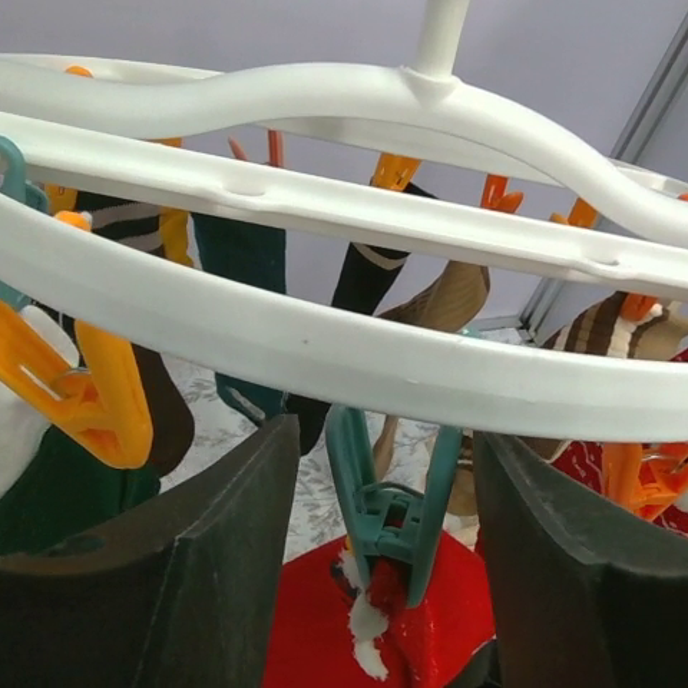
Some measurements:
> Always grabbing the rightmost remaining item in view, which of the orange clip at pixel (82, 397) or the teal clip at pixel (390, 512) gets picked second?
the orange clip
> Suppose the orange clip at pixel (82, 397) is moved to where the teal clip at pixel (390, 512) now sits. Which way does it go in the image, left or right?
right
